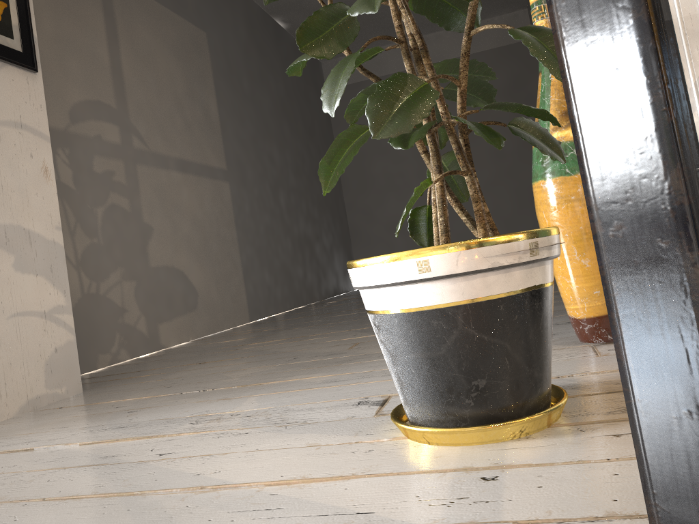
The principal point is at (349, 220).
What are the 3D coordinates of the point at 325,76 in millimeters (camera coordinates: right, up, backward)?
(-308, 1882, -7890)

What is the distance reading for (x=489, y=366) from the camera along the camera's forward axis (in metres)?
0.88

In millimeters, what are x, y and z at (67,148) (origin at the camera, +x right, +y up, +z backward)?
(-1383, 356, -2967)

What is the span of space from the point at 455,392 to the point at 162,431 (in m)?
0.72

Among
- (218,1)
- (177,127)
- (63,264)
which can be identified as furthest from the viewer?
(218,1)

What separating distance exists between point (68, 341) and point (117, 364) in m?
0.92

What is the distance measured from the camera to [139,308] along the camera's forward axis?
329cm

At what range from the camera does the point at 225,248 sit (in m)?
4.38

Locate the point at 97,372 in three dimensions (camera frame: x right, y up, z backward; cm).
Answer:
(-115, -70, -276)

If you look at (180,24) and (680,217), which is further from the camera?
(180,24)

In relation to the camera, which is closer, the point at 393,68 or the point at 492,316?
the point at 492,316

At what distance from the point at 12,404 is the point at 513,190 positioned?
20.4 ft

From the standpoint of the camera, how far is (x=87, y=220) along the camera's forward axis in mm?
3010

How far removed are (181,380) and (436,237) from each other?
4.46ft

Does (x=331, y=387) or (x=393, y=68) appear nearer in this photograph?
(x=331, y=387)

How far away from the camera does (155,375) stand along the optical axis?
7.58 feet

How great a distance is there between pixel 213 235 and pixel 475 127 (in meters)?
3.52

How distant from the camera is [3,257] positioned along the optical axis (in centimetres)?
194

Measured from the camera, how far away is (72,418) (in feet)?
5.46

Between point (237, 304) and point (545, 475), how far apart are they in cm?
383

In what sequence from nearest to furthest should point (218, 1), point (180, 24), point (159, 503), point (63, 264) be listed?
point (159, 503) → point (63, 264) → point (180, 24) → point (218, 1)

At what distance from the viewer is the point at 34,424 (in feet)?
5.50

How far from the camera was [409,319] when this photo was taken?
903 mm
